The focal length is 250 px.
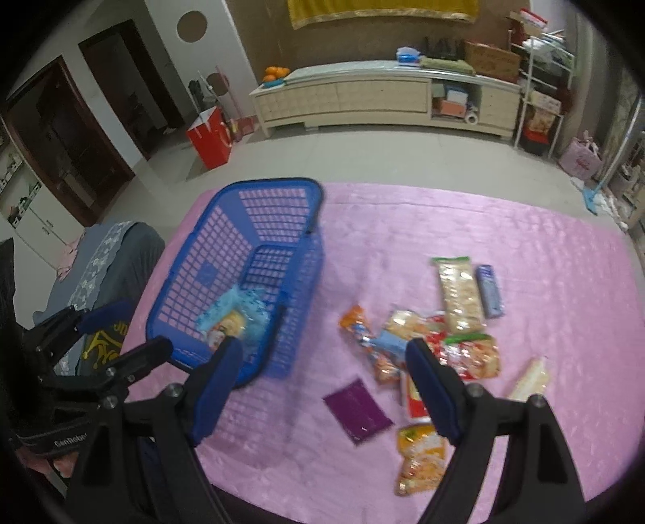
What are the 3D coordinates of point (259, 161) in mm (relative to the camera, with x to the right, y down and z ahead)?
(-407, -717, 1420)

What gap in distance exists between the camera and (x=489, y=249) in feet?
1.130

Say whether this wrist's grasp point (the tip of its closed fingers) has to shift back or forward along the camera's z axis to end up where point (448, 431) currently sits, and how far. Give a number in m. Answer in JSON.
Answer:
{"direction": "back", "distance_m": 0.068}

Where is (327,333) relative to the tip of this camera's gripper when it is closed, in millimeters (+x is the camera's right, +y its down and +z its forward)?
(5, 47, 207)

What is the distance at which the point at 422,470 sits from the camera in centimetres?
20.6

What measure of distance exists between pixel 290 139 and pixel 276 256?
1.387 metres

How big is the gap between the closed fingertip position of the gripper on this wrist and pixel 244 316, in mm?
206

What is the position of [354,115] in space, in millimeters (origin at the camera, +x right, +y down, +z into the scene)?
(191, -996, 1318)

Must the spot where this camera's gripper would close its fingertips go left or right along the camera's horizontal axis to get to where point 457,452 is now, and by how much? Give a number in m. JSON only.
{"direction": "right", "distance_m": 0.036}

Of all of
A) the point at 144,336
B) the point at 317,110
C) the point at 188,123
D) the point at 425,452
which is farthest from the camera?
the point at 188,123

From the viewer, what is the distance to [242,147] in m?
1.590

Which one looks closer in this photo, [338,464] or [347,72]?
[338,464]

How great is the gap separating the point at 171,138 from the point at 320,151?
7.882ft

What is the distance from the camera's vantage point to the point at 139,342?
38.9 cm

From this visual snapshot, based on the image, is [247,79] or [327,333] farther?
[247,79]

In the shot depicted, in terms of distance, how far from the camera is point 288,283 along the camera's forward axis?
0.784ft

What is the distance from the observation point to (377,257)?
0.382 m

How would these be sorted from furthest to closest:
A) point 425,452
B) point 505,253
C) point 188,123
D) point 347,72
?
point 188,123 > point 347,72 > point 505,253 > point 425,452

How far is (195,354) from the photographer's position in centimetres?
29.4

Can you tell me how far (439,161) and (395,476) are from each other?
4.410 ft

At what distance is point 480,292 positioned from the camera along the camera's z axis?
308mm

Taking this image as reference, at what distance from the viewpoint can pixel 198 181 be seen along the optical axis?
1493 mm

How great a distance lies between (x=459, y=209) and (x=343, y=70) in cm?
126.5

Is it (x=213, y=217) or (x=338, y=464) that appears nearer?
(x=338, y=464)

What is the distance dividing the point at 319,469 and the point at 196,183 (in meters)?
1.767

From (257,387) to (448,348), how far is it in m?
0.262

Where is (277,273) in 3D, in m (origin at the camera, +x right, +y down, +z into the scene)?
(-0.077, 0.000, 0.404)
